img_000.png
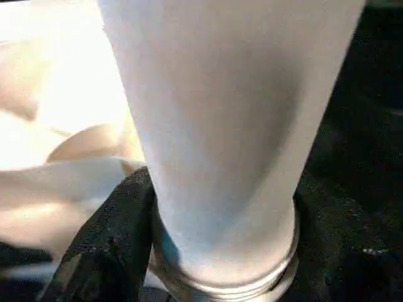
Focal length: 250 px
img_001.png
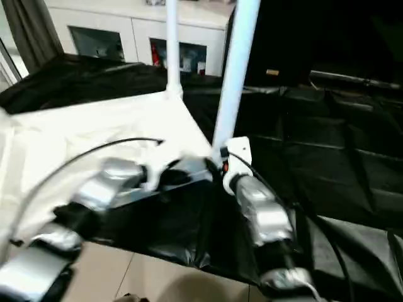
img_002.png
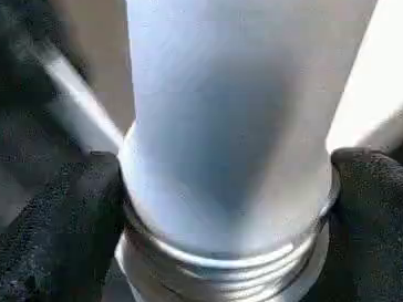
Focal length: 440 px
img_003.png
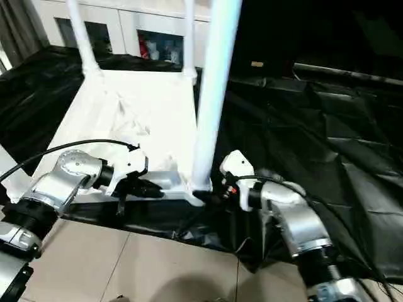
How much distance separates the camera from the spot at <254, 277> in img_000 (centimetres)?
7.9
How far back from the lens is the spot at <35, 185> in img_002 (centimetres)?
15.9
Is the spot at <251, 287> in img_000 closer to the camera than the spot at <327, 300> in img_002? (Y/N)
Y
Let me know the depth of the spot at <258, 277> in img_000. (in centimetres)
7.9
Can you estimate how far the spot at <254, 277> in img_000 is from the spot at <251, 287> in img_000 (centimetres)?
0.4
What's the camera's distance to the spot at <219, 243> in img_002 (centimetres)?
8.4
